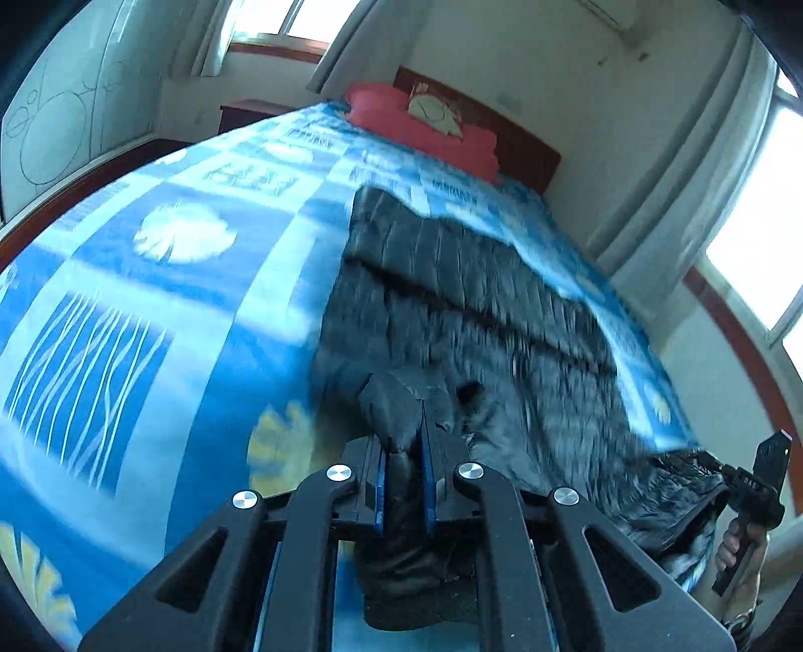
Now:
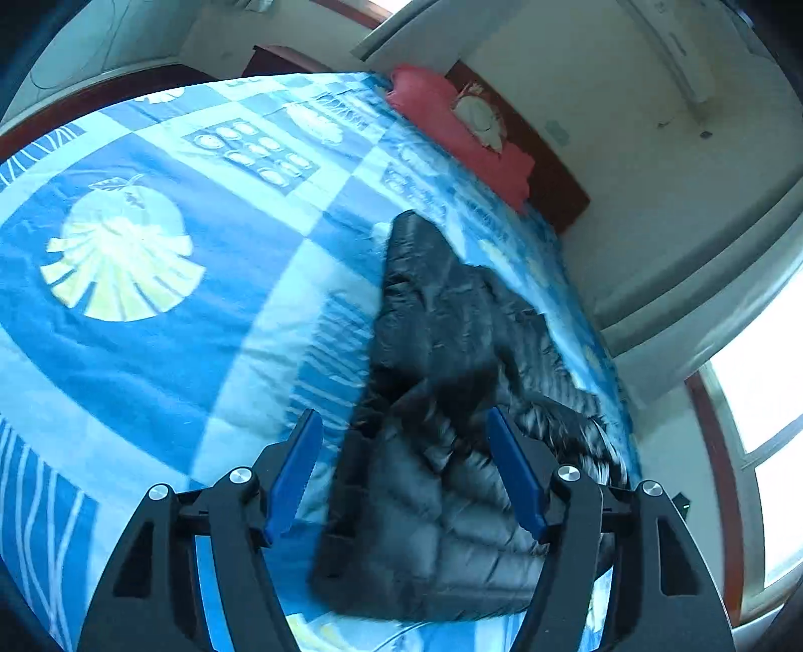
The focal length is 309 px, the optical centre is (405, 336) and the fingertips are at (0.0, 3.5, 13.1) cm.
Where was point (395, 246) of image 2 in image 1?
[355, 205]
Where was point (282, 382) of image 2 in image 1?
[290, 275]
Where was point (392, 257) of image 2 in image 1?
[354, 212]
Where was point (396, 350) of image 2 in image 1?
[356, 249]
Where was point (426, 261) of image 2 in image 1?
[379, 209]
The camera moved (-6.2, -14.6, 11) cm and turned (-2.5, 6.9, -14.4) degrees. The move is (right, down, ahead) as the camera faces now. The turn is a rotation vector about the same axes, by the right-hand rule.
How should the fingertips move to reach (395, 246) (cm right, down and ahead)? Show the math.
In image 1: (355, 205)
Lens distortion: too large to triangulate
Depth: about 30.4 cm
Right of the camera: about -1.0 cm
Down from the camera: about -9.2 cm
From the fingertips = (right, down, depth) - fingertips = (-1.0, -9.2, 30.4) - (0.0, 3.5, 13.1) = (-1.0, -12.7, 17.3) cm
If I closed now, would that point be between the fingertips? no
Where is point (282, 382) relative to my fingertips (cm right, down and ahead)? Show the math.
In image 1: (290, 275)
Lens distortion: too large to triangulate
Depth: about 19.2 cm
Right of the camera: about -8.2 cm
Down from the camera: about 3.1 cm
From the fingertips = (right, down, depth) - fingertips = (-8.2, 3.1, 19.2) - (0.0, 3.5, 13.1) = (-8.2, -0.4, 6.1) cm
If I closed now, would that point be between the fingertips? no
